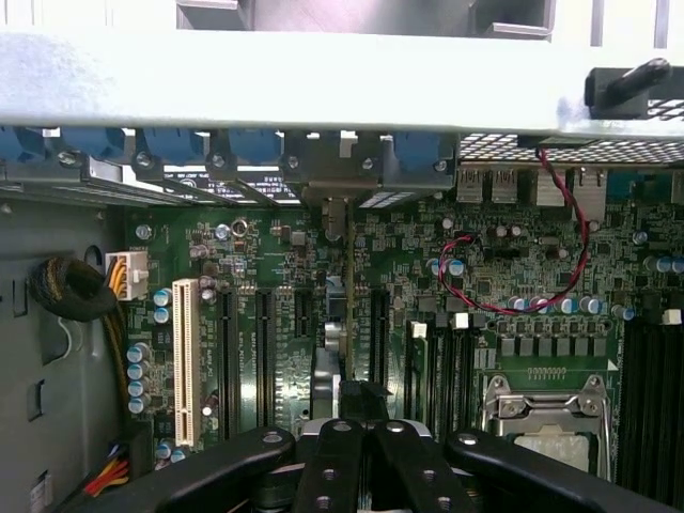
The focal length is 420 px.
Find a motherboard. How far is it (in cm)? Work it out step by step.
Location: (254, 288)
Opposite edges: (128, 325), (627, 325)
Size in the image = 627 - 128 = 499 px
True size ≈ 27.5 cm
Depth = focal length * true size / size in the image = 420 * 27.5 / 499 = 23.1 cm
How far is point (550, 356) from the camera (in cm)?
23.3
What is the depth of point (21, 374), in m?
0.158
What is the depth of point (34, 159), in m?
0.109
